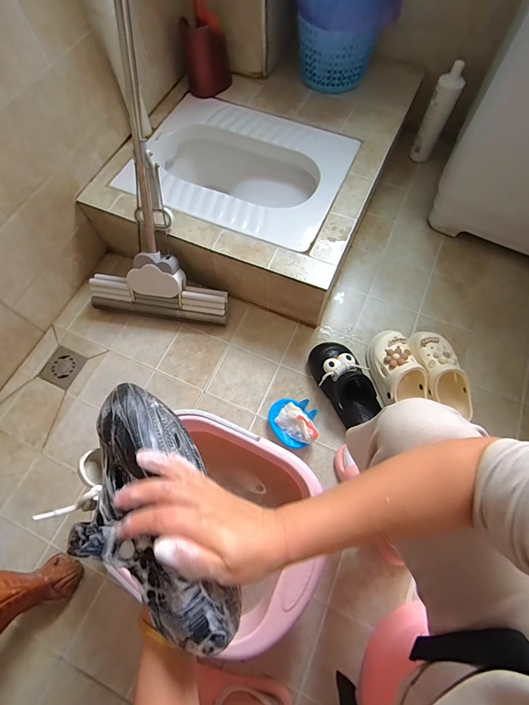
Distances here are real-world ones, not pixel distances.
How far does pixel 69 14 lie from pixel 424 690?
125.4 cm

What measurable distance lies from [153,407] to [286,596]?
38.8 centimetres

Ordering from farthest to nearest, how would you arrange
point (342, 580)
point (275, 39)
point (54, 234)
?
point (275, 39) > point (54, 234) > point (342, 580)

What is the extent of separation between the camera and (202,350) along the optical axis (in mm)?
916

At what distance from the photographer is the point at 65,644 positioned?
2.210 feet

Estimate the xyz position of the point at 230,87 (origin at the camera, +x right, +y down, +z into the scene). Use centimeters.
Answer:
(-10.5, -82.9, 104.3)

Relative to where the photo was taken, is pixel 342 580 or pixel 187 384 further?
pixel 187 384

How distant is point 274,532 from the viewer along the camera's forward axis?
0.30m

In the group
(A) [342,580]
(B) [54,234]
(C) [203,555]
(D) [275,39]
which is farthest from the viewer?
(D) [275,39]

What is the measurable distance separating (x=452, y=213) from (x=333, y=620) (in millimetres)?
1081

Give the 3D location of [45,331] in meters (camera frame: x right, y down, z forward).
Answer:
(-0.611, -0.058, 0.932)

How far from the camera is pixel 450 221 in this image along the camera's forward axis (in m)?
1.00

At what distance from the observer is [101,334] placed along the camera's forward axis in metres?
0.94

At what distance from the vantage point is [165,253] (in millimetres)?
860

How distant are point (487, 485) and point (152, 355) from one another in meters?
0.81

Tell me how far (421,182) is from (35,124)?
110.6 centimetres

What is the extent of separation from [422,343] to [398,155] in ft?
2.47

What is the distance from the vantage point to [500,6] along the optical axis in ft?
3.05

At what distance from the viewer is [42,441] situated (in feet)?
2.74

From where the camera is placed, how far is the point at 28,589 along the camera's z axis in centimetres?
56.2

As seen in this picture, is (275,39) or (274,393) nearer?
(274,393)

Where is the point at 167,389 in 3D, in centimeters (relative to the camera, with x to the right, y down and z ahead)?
(-25.3, 9.7, 87.4)

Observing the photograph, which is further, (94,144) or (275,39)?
(275,39)
